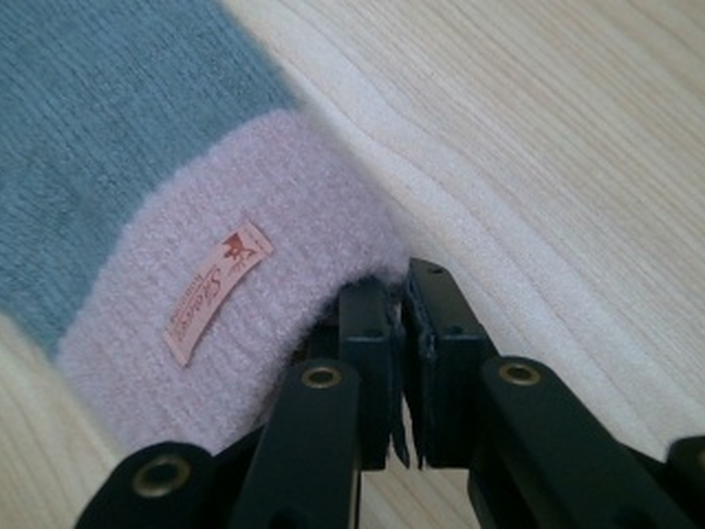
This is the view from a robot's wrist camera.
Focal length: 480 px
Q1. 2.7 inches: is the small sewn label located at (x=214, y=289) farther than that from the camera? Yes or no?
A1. Yes

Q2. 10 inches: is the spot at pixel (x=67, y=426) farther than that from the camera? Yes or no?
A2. No

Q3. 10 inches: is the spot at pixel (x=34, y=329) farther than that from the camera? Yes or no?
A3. No

